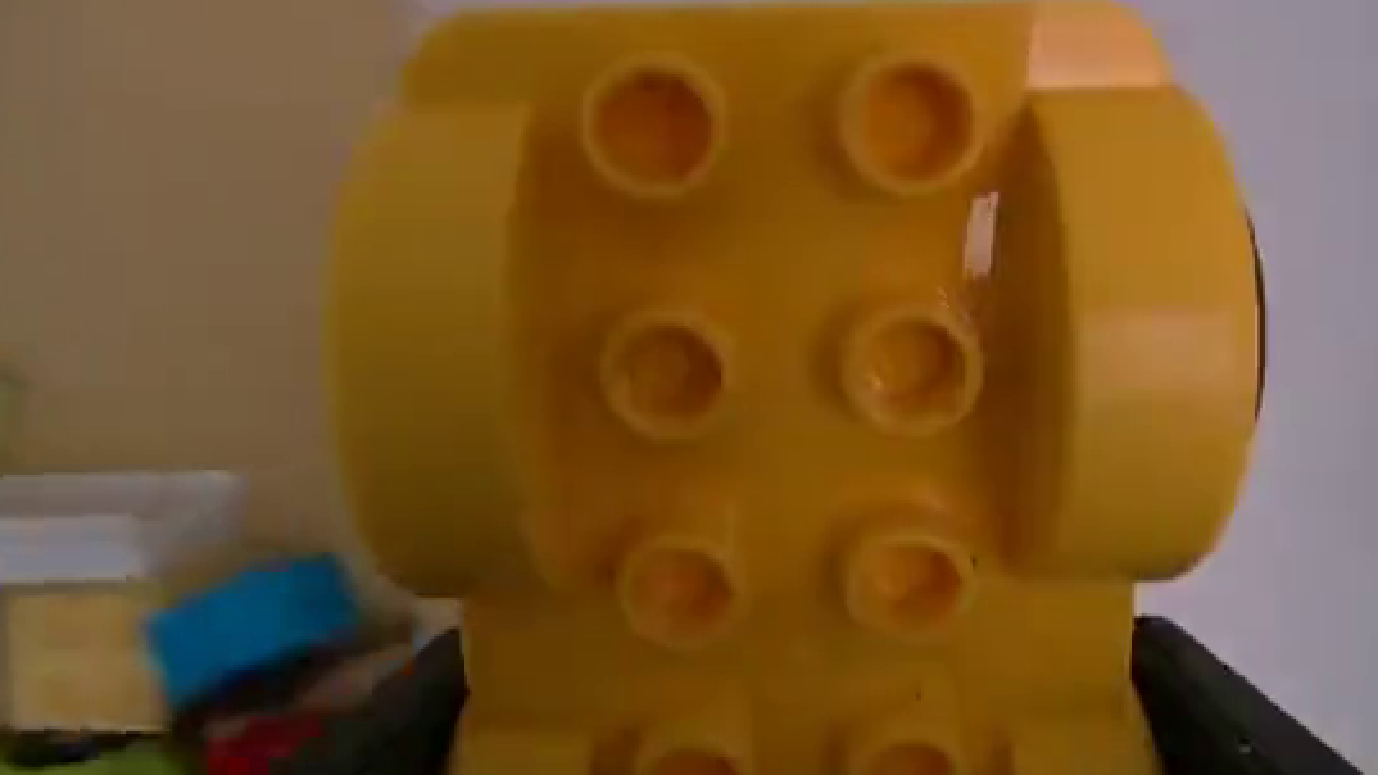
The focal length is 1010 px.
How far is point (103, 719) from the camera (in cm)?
23.2
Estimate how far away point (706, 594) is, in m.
0.071
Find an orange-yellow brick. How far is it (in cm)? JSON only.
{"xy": [791, 491], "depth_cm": 7.0}
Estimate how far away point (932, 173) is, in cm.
6.4
